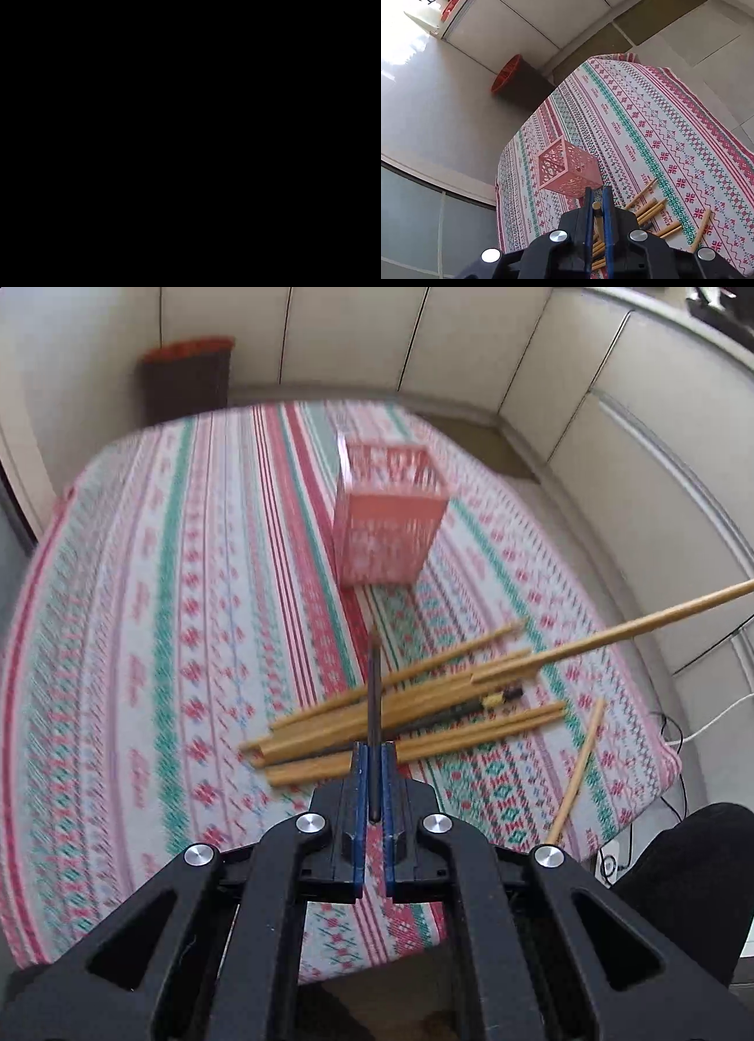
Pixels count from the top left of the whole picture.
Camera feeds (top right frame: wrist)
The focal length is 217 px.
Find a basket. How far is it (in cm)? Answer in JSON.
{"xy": [567, 171], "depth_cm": 33.7}
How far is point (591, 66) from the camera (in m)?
0.59
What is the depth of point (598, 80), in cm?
55.6
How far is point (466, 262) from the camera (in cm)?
44.9
